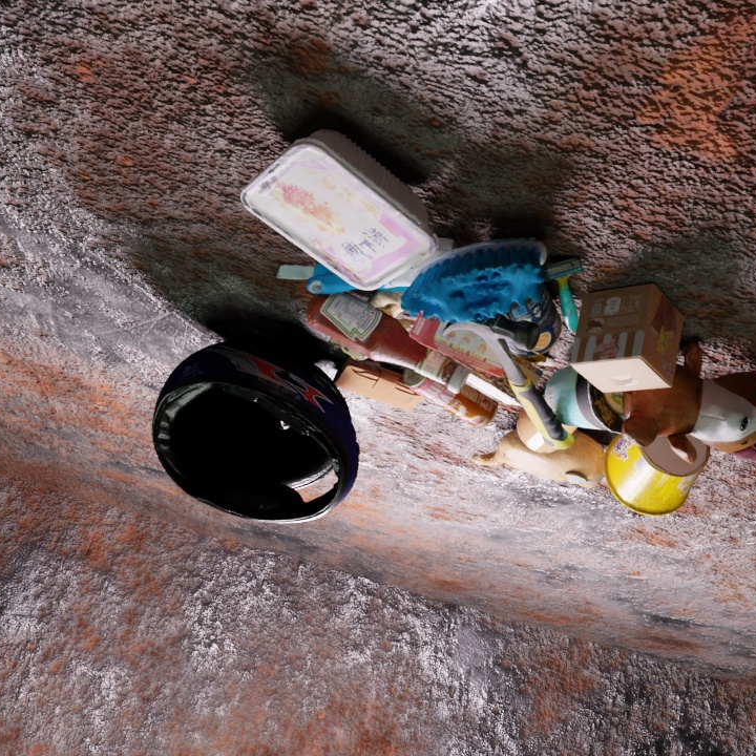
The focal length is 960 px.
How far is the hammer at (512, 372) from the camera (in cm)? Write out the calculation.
Edges: (470, 322), (566, 448)
Real size across the view ≈ 19.1 cm
Size in pixels = √((566 − 470)² + (448 − 322)²) = 158 px
Distance = focal length × real size ÷ size in pixels = 960 × 19.1 ÷ 158 = 116.1 cm
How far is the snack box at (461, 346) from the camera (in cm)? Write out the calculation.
Edges: (410, 326), (504, 373)
Real size across the view ≈ 12.4 cm
Size in pixels = √((504 − 410)² + (373 − 326)²) = 105 px
Distance = focal length × real size ÷ size in pixels = 960 × 12.4 ÷ 105 = 113.4 cm
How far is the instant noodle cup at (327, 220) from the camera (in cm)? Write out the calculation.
Edges: (271, 164), (415, 275)
Real size across the view ≈ 18.3 cm
Size in pixels = √((415 − 271)² + (275 − 164)²) = 182 px
Distance = focal length × real size ÷ size in pixels = 960 × 18.3 ÷ 182 = 96.5 cm
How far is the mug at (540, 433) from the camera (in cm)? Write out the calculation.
Edges: (518, 415), (570, 446)
Real size across the view ≈ 8.6 cm
Size in pixels = √((570 − 518)² + (446 − 415)²) = 61 px
Distance = focal length × real size ÷ size in pixels = 960 × 8.6 ÷ 61 = 135.3 cm
